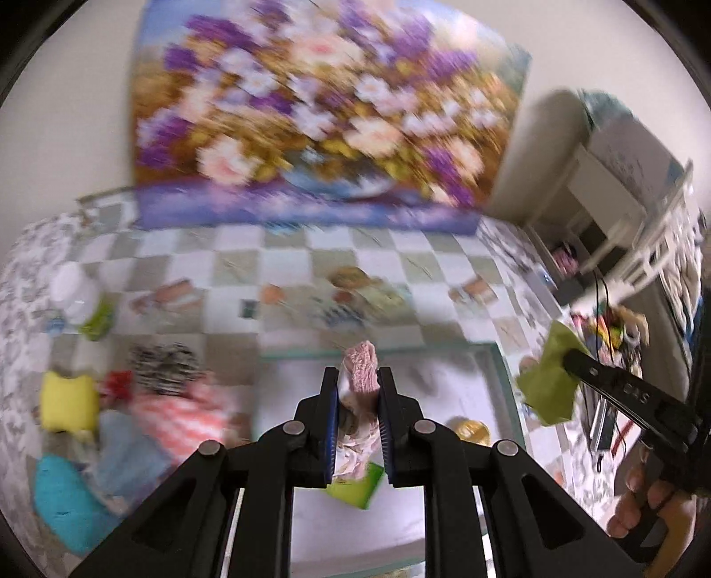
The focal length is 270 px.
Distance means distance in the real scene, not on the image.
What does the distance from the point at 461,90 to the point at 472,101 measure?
0.090ft

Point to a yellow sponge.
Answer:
(66, 400)

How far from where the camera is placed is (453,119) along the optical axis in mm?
324

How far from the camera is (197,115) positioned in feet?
0.81

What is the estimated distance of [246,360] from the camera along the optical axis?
275mm

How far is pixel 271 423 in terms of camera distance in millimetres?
242

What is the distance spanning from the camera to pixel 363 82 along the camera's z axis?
0.27 meters

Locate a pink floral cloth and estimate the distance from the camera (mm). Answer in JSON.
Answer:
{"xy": [359, 364], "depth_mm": 116}

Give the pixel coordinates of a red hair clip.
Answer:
(117, 382)

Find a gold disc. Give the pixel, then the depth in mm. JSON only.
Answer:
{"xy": [469, 429], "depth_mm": 269}

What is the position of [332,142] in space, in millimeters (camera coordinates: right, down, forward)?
(-29, -222, 324)

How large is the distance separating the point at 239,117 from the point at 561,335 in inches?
17.06

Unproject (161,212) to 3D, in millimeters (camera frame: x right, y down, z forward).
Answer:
(-291, -141, 319)

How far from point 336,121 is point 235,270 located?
241 millimetres

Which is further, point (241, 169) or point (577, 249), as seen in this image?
point (577, 249)

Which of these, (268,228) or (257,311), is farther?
(268,228)

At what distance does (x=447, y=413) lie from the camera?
0.949 feet

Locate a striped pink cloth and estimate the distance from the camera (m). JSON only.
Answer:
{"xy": [177, 418], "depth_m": 0.180}

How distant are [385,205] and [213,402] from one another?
359mm

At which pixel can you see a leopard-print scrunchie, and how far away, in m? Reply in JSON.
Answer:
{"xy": [164, 364], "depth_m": 0.184}

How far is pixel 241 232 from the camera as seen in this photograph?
1.197 feet

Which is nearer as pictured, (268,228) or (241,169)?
(241,169)

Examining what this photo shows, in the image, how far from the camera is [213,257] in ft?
1.09
